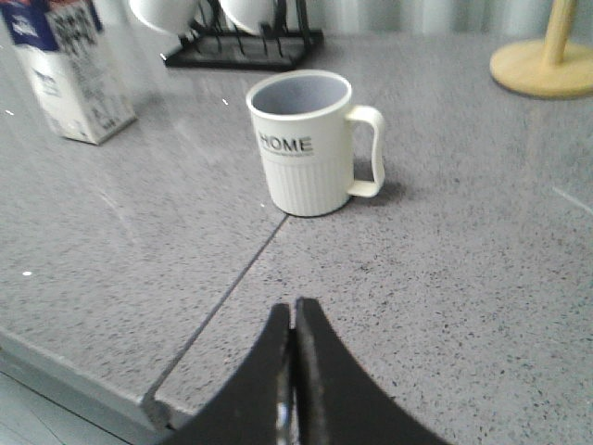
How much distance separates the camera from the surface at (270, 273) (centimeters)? 34.6 cm.
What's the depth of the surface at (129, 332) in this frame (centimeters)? 31.9 cm.
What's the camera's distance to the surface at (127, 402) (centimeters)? 28.5 cm.
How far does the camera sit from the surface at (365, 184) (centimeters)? 39.0 cm.
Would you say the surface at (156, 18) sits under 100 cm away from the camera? Yes.
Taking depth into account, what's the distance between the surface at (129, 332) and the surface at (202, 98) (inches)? 15.1 in.
